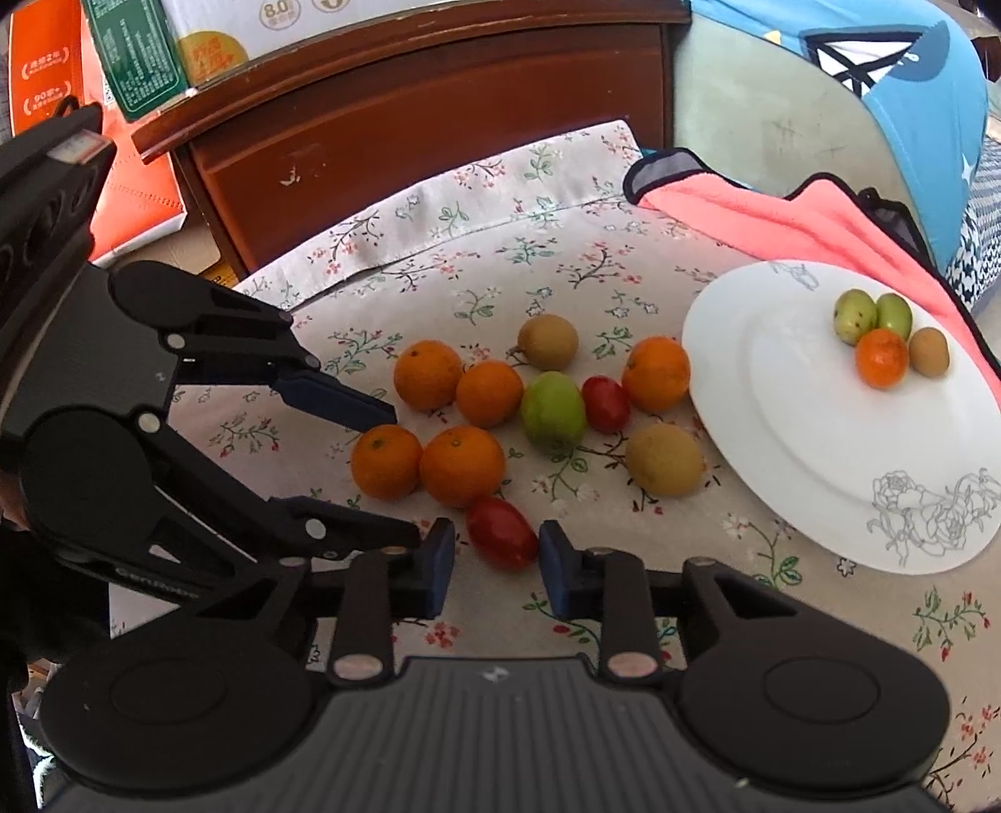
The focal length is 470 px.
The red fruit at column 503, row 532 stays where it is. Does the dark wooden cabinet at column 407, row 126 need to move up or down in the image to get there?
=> Down
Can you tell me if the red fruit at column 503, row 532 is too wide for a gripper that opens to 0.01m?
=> Yep
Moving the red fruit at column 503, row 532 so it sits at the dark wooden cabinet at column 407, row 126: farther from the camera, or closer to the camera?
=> Farther
